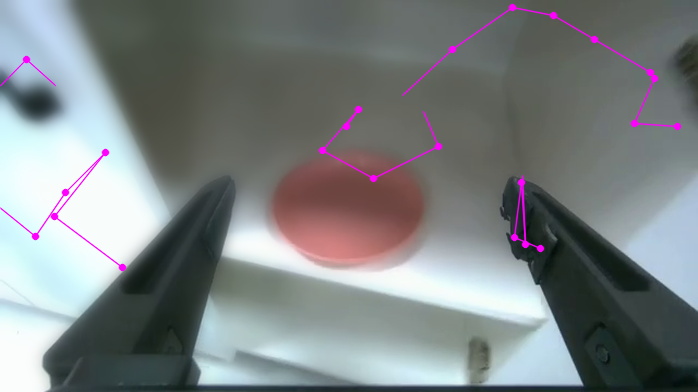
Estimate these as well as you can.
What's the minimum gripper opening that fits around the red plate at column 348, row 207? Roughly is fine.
Around 17 cm
